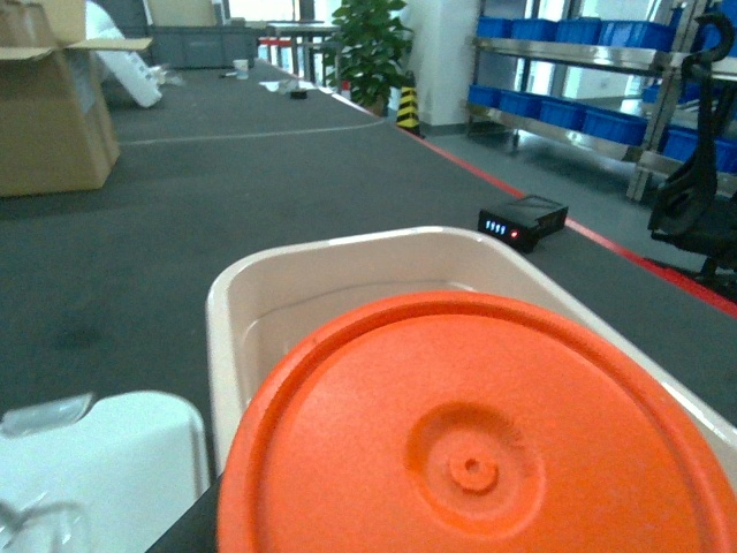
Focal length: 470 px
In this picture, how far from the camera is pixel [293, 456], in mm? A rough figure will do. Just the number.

79

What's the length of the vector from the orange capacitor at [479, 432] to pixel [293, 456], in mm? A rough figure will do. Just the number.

33

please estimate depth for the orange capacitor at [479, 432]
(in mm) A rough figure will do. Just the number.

83

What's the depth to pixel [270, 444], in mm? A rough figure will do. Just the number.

80

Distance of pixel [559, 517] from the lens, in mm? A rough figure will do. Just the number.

72

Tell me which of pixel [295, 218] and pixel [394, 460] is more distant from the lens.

pixel [295, 218]

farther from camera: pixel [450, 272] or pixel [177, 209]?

pixel [177, 209]

